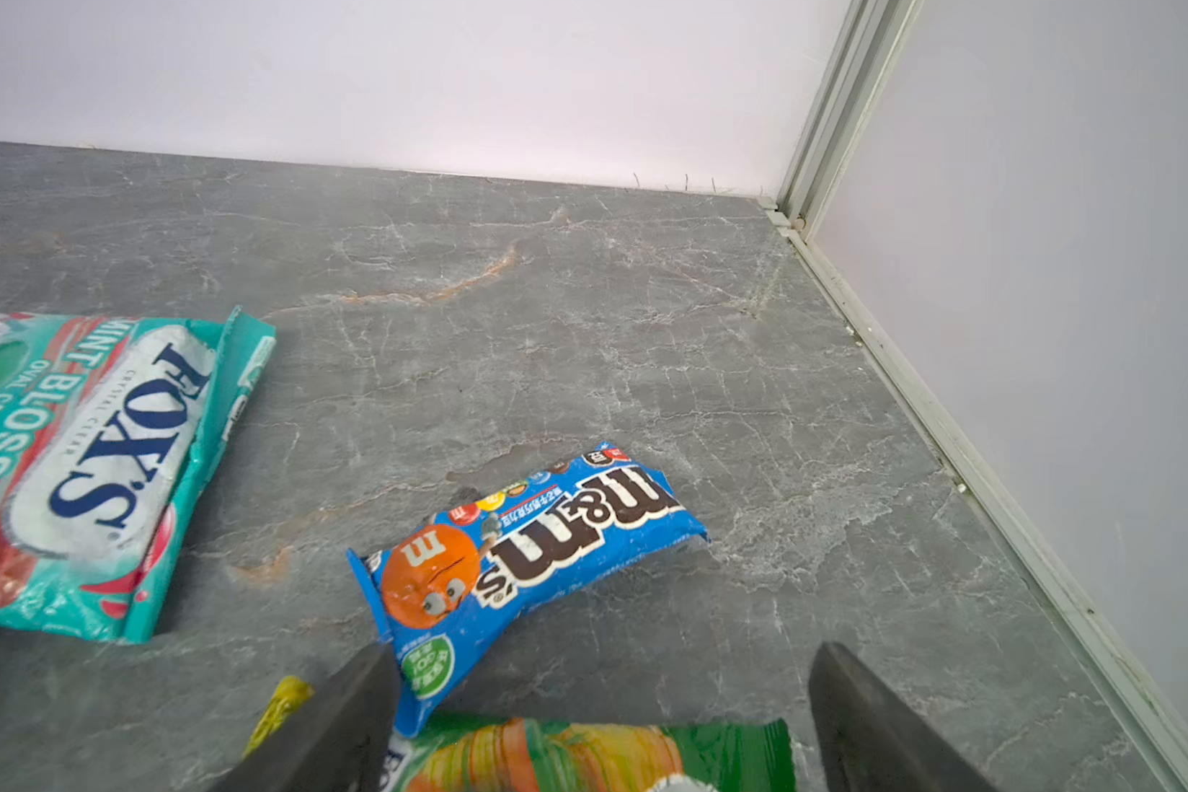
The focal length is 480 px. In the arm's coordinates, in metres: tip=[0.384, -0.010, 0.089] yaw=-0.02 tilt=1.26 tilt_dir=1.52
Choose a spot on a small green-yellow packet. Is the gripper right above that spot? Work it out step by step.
Small green-yellow packet: at (577, 788)
Going straight down, the gripper lands at: (575, 744)
Gap right in the picture ≈ 0.000 m
Gap up in the picture ≈ -0.009 m
Picture right, in the arm's axes = (cos(yaw), sin(yaw)) = (cos(-0.02), sin(-0.02)) = (1.000, -0.020)
Picture up, in the arm's axes = (-sin(yaw), cos(yaw)) = (0.020, 1.000)
Move = gap right × picture right + gap up × picture up = 0.000 × (1.000, -0.020) + (-0.009) × (0.020, 1.000) = (0.000, -0.009) m
Goal = tip + move = (0.384, -0.010) + (0.000, -0.009) = (0.384, -0.019) m
Distance to move = √(0.000² + (-0.009)²) = 0.009 m
Lined up (within 0.02 m)? 0.009 < 0.02, so yes
